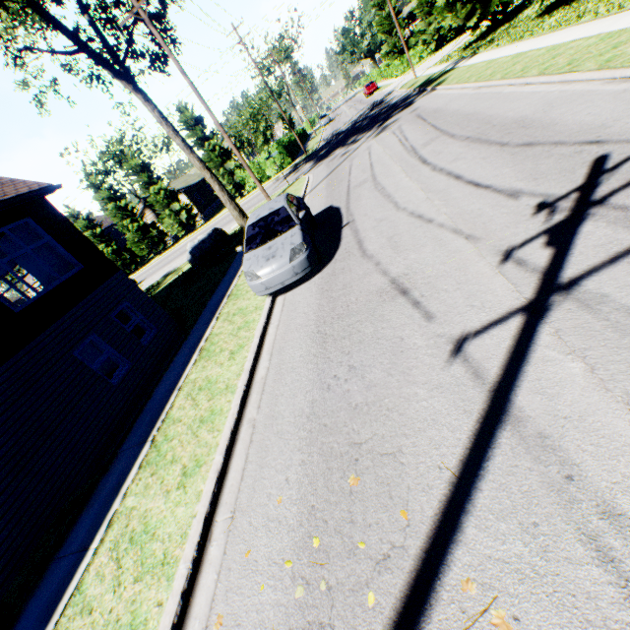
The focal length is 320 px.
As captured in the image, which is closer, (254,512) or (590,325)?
(590,325)

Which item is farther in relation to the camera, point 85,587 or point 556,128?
point 556,128

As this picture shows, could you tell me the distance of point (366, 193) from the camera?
1067cm

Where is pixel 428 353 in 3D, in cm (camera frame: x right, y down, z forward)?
(143, 49, 395)

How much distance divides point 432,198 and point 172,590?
321 inches

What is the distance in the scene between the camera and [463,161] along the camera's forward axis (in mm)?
8023

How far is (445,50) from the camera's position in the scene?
3500 centimetres

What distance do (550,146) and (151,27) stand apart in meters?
14.2

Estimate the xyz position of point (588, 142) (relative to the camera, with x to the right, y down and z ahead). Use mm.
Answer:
(4803, -3038, 5539)

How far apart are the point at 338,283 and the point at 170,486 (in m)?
4.71

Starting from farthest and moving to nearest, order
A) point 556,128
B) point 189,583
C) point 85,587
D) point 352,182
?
1. point 352,182
2. point 556,128
3. point 85,587
4. point 189,583

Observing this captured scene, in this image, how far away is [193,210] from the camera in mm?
39969

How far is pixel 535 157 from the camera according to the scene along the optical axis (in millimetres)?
6152

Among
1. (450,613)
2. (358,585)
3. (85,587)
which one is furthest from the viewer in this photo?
(85,587)

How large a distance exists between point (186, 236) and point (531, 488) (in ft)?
148

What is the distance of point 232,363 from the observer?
21.3 feet

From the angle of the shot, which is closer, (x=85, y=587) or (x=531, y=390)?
(x=531, y=390)

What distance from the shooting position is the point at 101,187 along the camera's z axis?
37.0 m

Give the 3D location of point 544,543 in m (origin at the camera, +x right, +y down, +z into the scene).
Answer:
(1.56, 1.56, 2.14)

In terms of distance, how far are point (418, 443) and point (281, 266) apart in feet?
17.3

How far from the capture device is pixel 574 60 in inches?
345

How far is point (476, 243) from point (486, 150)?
167 inches

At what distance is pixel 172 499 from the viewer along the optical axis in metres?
4.41
